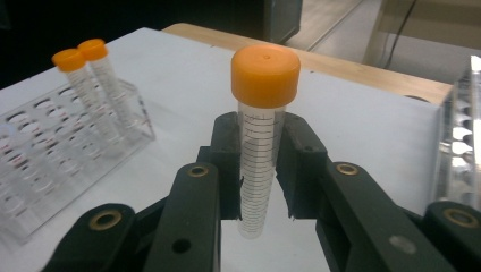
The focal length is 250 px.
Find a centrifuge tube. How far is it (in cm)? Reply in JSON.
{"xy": [92, 48], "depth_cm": 20.6}
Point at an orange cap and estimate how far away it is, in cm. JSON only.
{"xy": [266, 64], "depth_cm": 6.4}
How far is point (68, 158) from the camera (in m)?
0.224
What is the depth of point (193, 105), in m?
0.340
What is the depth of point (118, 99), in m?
0.242
